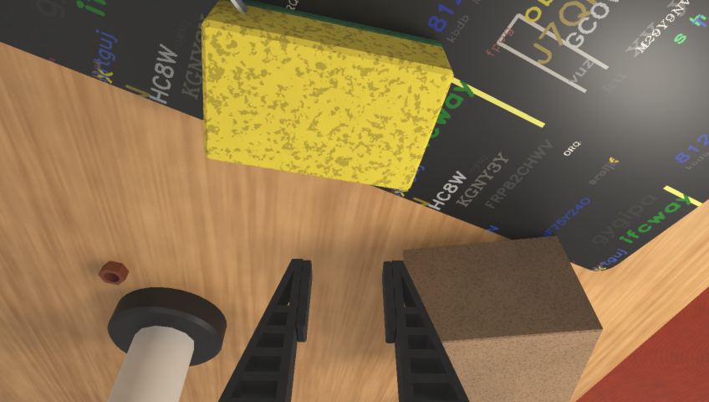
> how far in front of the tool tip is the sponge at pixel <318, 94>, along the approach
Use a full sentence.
Depth-wise, along the approach, the sponge at pixel <318, 94> lies in front of the fingers by 4 in.
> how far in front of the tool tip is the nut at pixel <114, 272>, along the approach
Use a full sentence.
Depth-wise, along the approach, the nut at pixel <114, 272> lies in front of the fingers by 5 in.
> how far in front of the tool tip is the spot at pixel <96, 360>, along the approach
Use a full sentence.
Depth-wise, along the approach, the spot at pixel <96, 360> lies in front of the fingers by 5 in.
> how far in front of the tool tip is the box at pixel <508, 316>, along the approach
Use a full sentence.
Depth-wise, along the approach, the box at pixel <508, 316> lies in front of the fingers by 3 in.
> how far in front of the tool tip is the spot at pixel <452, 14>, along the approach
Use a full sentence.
Depth-wise, along the approach, the spot at pixel <452, 14> lies in front of the fingers by 5 in.
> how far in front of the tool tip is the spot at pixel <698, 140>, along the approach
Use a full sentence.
Depth-wise, along the approach, the spot at pixel <698, 140> lies in front of the fingers by 5 in.
